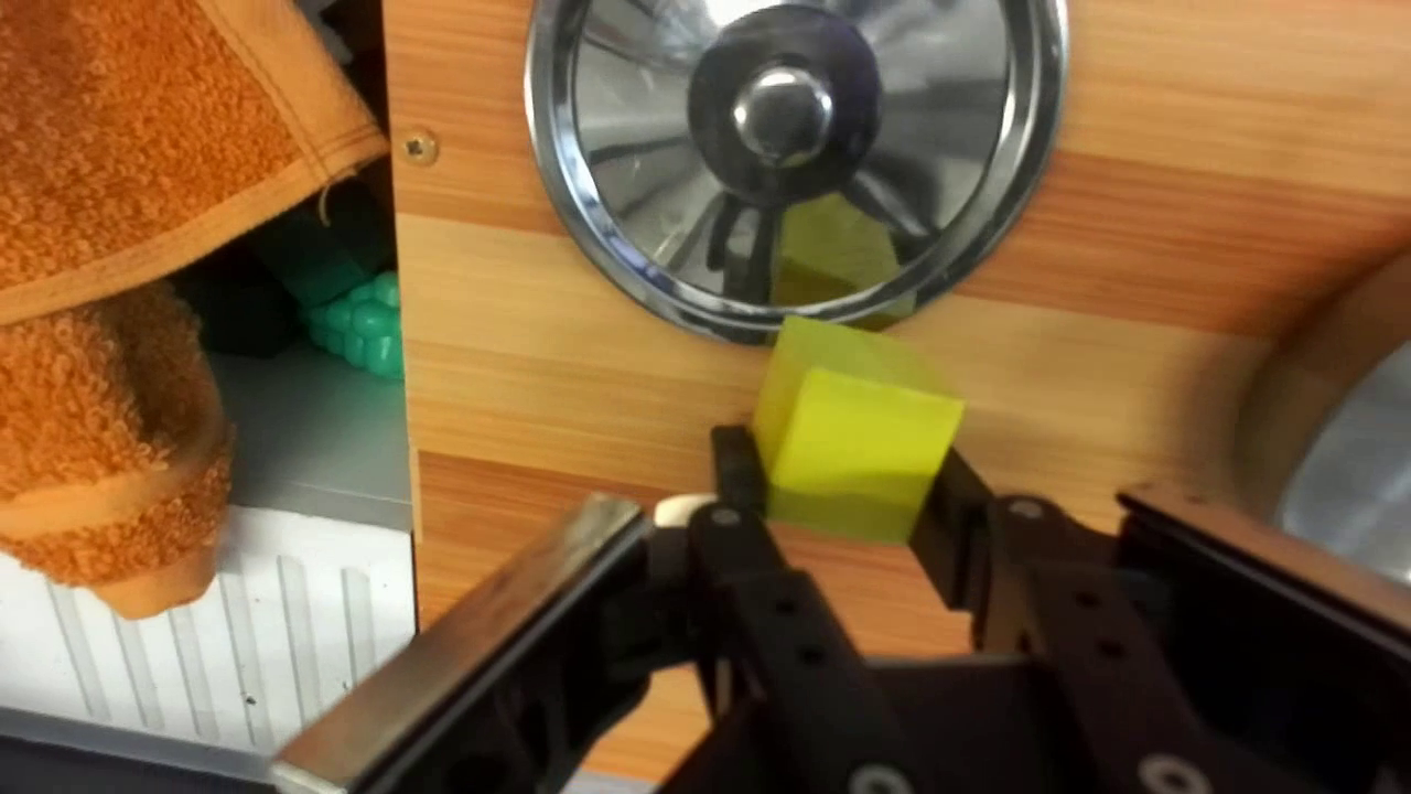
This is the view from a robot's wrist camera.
Does a 1.8 cm opening suffice to grasp the yellow block across its width? -> no
Which one is closer up, the silver lid or the yellow block? -> yellow block
How far apart, point to point, are the yellow block located at (854, 452) and the silver lid located at (786, 259) (centimeters)? Just the number. -> 4.6
